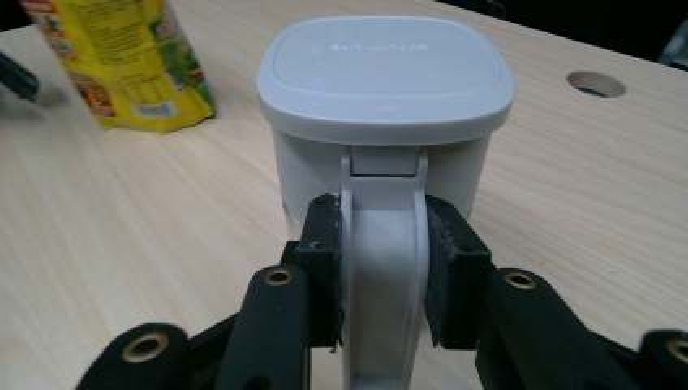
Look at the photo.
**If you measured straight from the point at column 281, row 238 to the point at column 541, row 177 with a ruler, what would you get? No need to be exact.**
I'd say 18 centimeters.

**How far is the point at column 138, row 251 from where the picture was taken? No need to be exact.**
I'd say 20 centimeters.

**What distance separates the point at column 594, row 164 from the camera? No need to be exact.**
It's about 25 centimeters away.

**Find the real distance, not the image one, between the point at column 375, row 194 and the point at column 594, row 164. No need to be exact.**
It's about 23 centimeters.

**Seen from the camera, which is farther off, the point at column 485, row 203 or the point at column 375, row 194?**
The point at column 485, row 203 sits farther back.

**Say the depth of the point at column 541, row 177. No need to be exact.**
The depth is 24 centimeters.

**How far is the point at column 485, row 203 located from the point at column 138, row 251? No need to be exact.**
Just about 21 centimeters.

